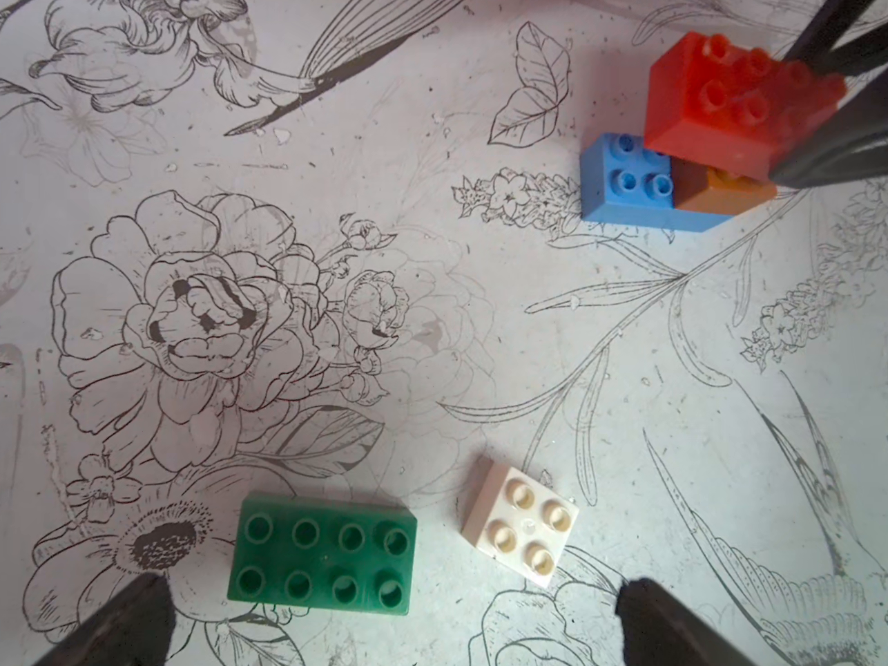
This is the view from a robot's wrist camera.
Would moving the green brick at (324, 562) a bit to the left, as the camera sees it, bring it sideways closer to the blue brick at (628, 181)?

no

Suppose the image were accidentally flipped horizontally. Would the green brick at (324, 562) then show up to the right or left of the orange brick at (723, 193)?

right

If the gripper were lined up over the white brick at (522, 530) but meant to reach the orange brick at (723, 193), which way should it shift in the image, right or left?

right

